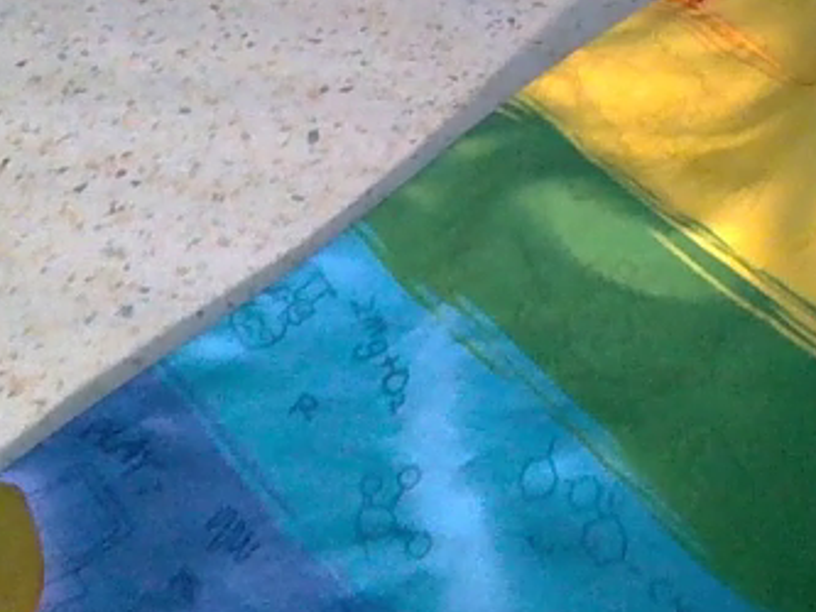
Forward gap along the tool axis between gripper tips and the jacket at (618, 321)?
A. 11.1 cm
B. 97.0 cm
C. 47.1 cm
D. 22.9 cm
A
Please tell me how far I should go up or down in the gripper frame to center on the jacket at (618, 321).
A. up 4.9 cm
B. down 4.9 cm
B
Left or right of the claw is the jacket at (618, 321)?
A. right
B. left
A
